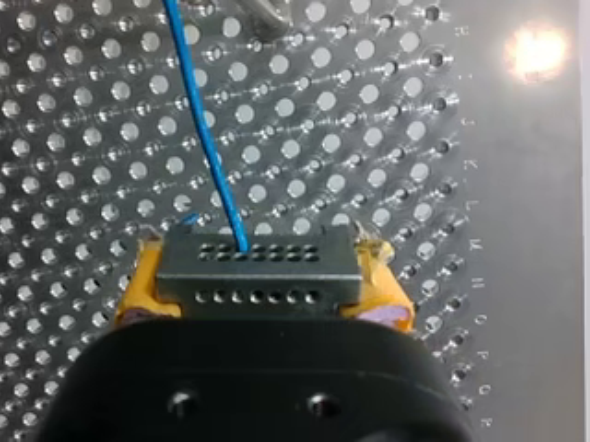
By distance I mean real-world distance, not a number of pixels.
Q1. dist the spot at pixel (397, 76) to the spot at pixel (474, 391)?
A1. 170 mm

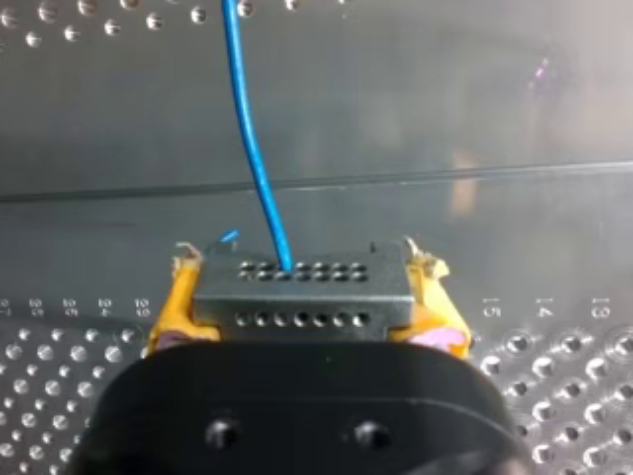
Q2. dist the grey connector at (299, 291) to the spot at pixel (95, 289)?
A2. 201 mm

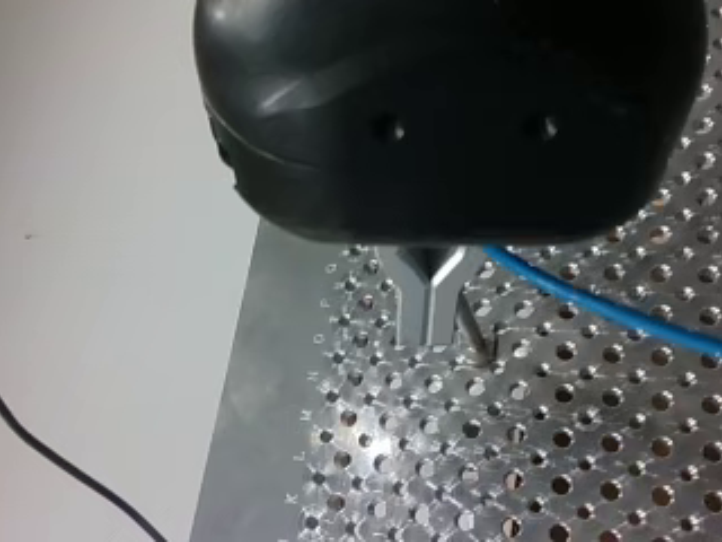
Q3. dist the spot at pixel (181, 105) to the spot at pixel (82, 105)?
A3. 250 mm

